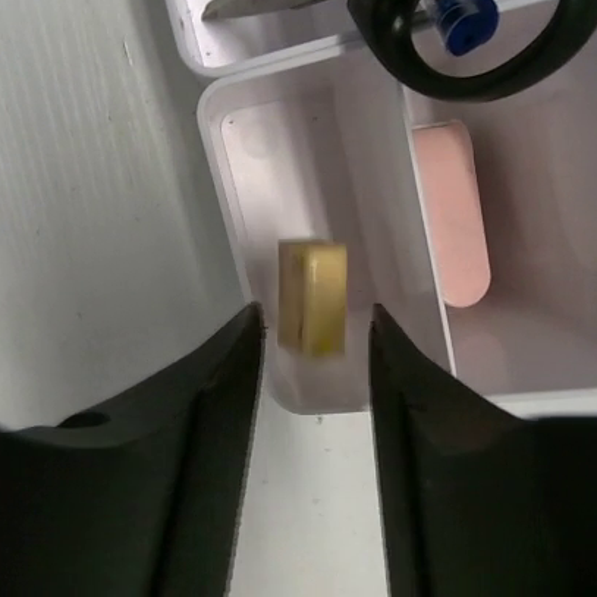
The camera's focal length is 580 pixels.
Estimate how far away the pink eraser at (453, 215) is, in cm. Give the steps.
True size ≈ 6.3 cm
Opposite edges: (439, 125), (467, 305)
Size in pixels = √((467 - 439)² + (305 - 125)²) = 182 px
Distance from the camera = focal length · true size / size in pixels = 580 · 6.3 / 182 = 20.1 cm
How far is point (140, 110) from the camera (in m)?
0.211
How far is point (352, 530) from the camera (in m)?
0.252
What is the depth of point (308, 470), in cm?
24.4
